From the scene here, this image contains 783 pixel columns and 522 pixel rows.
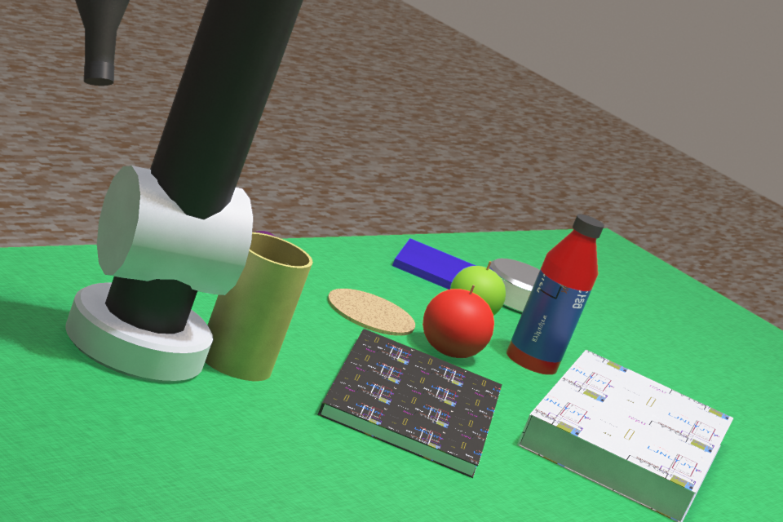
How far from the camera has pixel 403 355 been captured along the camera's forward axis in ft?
6.028

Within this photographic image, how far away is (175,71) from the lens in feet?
17.663

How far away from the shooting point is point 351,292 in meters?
1.978

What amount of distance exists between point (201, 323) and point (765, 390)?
0.795 m

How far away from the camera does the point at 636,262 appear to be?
98.14 inches

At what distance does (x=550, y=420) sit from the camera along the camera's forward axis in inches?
69.21

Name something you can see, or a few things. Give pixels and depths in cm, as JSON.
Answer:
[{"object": "tile", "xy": [429, 263], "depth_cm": 214.2}, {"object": "book", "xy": [413, 402], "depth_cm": 173.6}]

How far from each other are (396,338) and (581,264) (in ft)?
0.669

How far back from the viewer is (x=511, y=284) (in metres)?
2.112

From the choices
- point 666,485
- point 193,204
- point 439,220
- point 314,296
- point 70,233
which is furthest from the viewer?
point 439,220

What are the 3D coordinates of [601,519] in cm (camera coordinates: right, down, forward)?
(18.6, 22.9, 167.6)

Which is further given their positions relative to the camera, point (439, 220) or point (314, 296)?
point (439, 220)

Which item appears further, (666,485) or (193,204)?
(666,485)

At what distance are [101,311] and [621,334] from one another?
0.766 meters

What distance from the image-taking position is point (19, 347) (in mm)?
1577

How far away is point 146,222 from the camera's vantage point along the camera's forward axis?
5.112ft

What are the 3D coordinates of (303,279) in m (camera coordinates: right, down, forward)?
(-0.078, 0.016, 1.666)

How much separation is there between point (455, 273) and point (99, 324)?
635 millimetres
